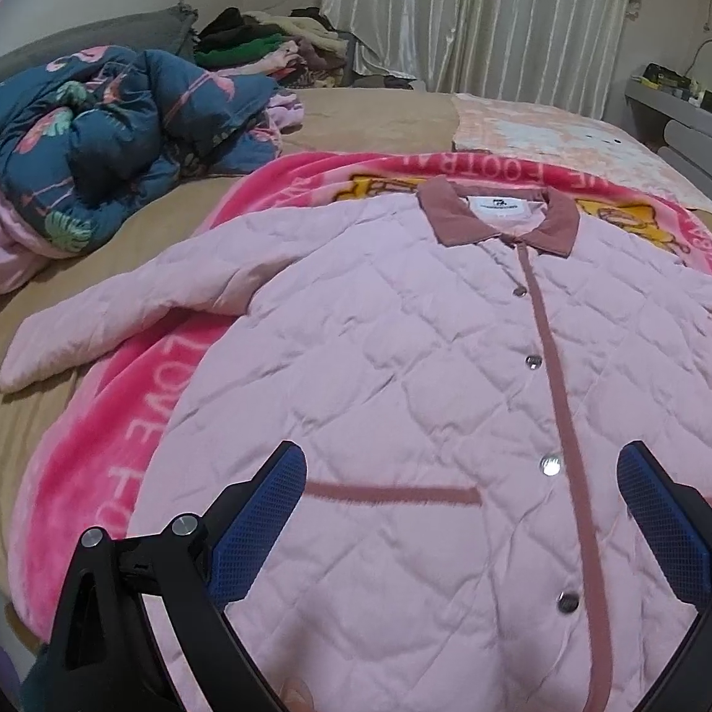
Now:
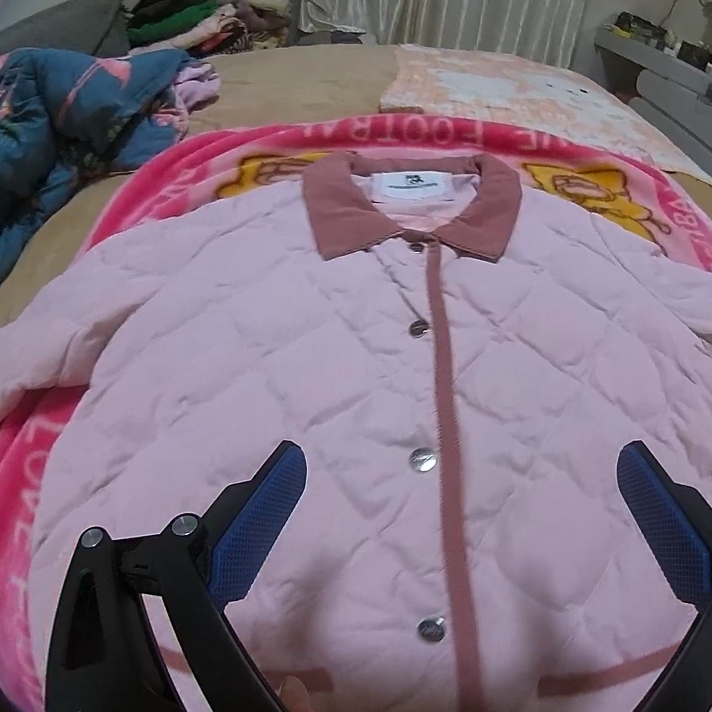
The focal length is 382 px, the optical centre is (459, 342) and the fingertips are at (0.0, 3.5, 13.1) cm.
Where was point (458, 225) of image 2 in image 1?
[537, 233]
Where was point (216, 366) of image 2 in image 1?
[375, 301]
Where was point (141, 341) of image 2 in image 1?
[306, 280]
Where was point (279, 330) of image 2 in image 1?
[420, 284]
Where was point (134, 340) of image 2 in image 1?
[298, 279]
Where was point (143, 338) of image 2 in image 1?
[307, 278]
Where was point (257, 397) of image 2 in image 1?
[412, 321]
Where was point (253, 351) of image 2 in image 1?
[403, 295]
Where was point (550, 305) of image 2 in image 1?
[605, 286]
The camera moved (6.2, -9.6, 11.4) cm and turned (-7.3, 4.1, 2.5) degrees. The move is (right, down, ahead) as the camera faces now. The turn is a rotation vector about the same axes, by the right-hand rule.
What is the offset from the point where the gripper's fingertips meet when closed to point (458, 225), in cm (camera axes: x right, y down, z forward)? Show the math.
In image 1: (537, 233)
Lens distortion: too large to triangulate
Depth ~ 35.1 cm
Right of the camera ~ -0.1 cm
Down from the camera ~ -11.1 cm
From the fingertips = (right, down, depth) - fingertips = (-0.1, -11.1, 35.1) - (0.0, 3.5, 13.1) = (-0.1, -14.6, 22.0) cm
Would the fingertips close on that exact spot? no
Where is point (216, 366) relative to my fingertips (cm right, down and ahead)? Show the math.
In image 1: (375, 301)
Lens distortion: too large to triangulate
Depth ~ 22.6 cm
Right of the camera ~ -16.9 cm
Down from the camera ~ 1.7 cm
From the fingertips = (right, down, depth) - fingertips = (-16.9, 1.7, 22.6) - (0.0, 3.5, 13.1) = (-16.9, -1.8, 9.5) cm
Would the fingertips close on that exact spot? no
